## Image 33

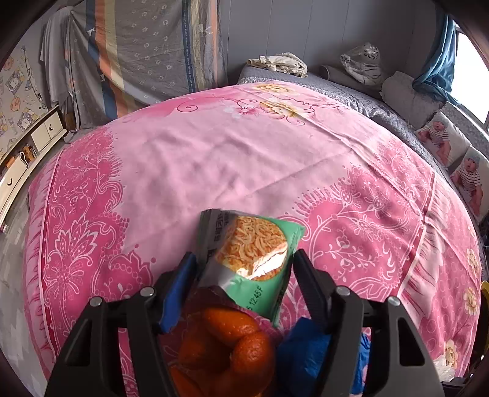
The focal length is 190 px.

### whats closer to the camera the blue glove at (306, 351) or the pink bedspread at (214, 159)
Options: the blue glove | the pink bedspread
the blue glove

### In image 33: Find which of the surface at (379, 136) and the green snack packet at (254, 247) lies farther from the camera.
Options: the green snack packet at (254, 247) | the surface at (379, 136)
the surface at (379, 136)

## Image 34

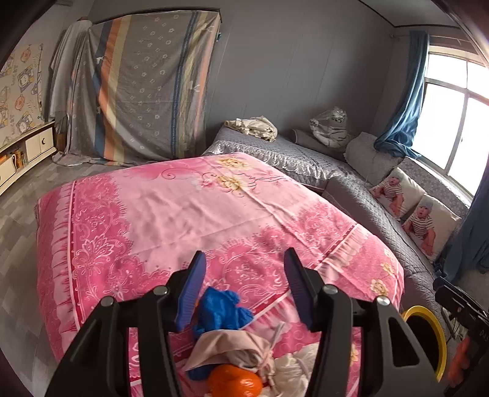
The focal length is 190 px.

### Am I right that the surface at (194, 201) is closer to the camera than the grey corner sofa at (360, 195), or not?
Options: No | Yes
Yes

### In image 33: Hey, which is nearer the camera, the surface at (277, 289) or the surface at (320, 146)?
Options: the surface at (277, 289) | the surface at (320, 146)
the surface at (277, 289)

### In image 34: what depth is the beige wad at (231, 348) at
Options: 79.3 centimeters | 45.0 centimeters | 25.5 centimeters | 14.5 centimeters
14.5 centimeters

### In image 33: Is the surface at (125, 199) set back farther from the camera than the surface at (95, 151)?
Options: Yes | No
No

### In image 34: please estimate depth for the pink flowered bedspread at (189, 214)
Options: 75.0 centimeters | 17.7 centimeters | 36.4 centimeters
36.4 centimeters

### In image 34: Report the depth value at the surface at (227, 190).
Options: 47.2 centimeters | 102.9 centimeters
47.2 centimeters

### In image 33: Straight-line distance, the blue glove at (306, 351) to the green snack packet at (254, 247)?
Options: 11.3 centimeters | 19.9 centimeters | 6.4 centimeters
6.4 centimeters

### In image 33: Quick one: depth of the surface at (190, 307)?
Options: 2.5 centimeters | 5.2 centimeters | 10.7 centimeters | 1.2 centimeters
10.7 centimeters

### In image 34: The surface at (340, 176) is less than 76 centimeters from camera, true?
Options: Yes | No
No

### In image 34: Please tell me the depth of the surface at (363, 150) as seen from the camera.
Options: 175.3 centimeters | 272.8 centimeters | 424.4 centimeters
175.3 centimeters

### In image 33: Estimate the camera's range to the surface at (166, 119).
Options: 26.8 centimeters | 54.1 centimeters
26.8 centimeters

